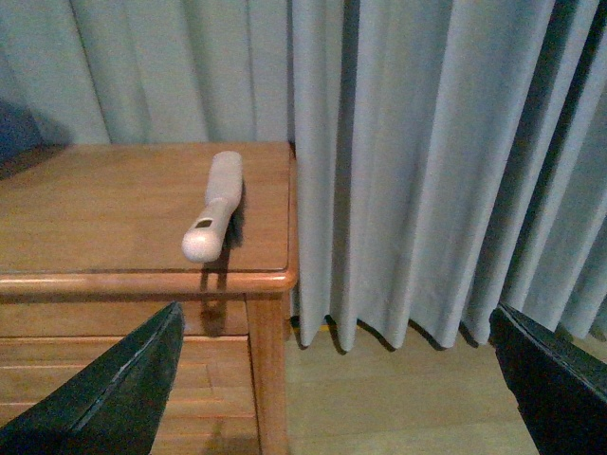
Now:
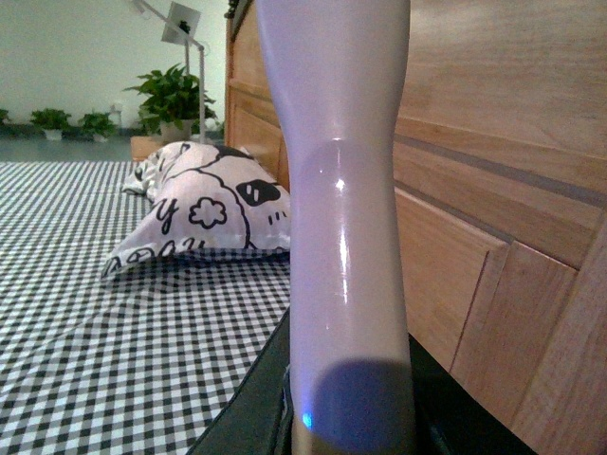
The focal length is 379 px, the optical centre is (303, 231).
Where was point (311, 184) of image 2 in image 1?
moved
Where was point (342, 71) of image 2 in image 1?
moved
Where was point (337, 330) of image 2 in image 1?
moved
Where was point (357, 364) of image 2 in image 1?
moved
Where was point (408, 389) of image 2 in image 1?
on the gripper
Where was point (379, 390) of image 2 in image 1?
on the gripper
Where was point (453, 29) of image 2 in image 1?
out of view
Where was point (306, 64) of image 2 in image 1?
moved
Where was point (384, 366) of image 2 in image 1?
on the gripper
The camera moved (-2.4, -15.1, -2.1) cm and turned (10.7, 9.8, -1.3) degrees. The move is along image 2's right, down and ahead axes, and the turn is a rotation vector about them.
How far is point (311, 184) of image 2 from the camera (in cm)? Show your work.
Match in image 1: it moved, so can't triangulate
Depth by eye ≈ 8.1 cm
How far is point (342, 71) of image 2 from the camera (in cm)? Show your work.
Match in image 1: it moved, so can't triangulate
Depth by eye ≈ 8.6 cm
